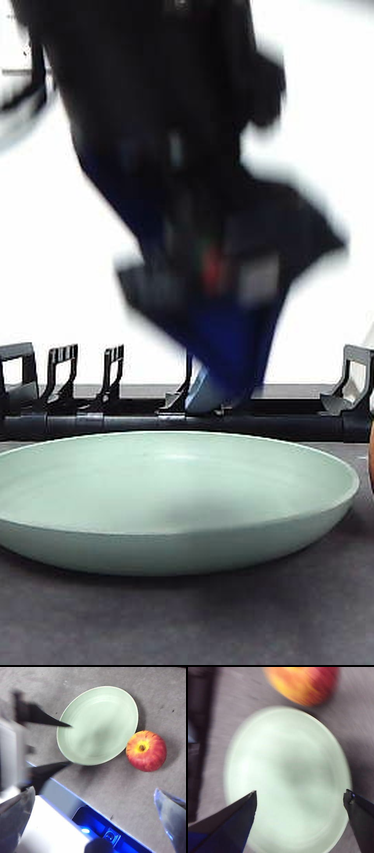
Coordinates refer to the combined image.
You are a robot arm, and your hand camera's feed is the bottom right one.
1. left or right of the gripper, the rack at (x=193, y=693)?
Relative to my fingers, the rack at (x=193, y=693) is on my left.
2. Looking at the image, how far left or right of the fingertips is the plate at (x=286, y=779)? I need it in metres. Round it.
Lining my fingers up with the plate at (x=286, y=779) takes a sideways move of 0.02 m left.
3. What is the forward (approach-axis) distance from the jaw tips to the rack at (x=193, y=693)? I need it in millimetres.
Counting only the direction the gripper points, the rack at (x=193, y=693) is ahead of the jaw tips by 247 mm.
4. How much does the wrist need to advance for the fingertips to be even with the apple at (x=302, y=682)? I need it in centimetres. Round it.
The remaining forward travel before the fingers are even with the apple at (x=302, y=682) is 7 cm.
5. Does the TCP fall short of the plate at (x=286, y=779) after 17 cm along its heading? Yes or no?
No
